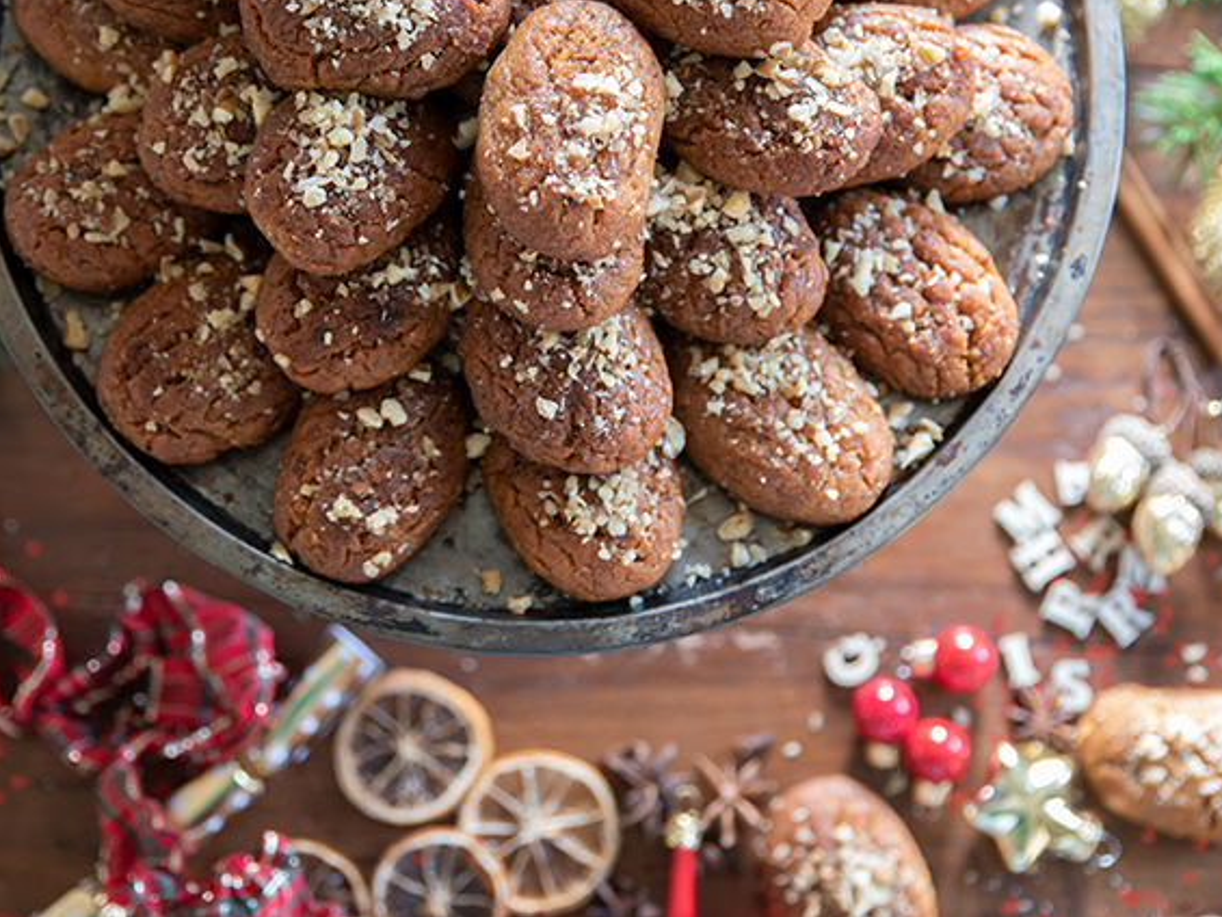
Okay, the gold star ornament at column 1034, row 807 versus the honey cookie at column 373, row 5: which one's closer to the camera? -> the honey cookie
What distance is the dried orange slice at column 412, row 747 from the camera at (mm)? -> roughly 533 millimeters
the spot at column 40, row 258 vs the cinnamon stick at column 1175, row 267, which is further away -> the cinnamon stick at column 1175, row 267
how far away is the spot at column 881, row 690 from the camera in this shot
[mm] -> roughly 529 millimeters
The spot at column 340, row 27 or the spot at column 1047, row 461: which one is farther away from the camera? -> the spot at column 1047, row 461
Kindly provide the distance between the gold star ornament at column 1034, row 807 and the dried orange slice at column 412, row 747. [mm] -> roughly 199 millimeters
